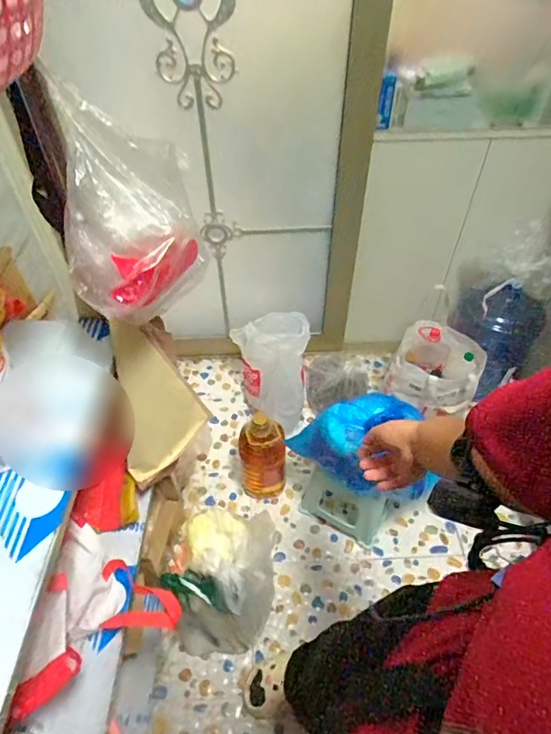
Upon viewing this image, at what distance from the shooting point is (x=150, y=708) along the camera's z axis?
103.8 cm

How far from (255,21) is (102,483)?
0.983 meters

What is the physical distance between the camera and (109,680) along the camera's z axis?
79.3 centimetres

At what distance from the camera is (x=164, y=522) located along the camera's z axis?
1127 mm

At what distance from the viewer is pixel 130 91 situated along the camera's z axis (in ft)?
3.434

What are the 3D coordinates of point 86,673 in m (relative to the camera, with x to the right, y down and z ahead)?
(-0.323, 0.523, 0.776)

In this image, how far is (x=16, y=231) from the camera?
3.880ft

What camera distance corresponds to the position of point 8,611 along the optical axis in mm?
519

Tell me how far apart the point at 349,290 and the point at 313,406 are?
1.769ft

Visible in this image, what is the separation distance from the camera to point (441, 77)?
1.020 metres

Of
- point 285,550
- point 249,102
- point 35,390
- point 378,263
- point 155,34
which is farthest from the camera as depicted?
point 378,263

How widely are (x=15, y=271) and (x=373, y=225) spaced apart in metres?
1.117

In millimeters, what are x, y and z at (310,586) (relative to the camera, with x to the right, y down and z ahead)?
(95, 592, 1224)

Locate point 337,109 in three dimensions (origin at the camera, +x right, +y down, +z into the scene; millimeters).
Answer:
(156, -651, 1150)

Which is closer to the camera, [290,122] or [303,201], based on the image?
[290,122]

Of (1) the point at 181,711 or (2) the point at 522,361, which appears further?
(2) the point at 522,361

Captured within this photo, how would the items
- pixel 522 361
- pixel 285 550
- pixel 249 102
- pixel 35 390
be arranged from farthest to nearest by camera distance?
pixel 522 361 → pixel 285 550 → pixel 249 102 → pixel 35 390

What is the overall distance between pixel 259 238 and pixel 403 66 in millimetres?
641

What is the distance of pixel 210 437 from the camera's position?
1.506 meters

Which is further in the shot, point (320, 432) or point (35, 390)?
point (320, 432)

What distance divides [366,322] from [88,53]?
53.60 inches

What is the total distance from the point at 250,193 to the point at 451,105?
56.5cm

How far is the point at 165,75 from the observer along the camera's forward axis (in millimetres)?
1035
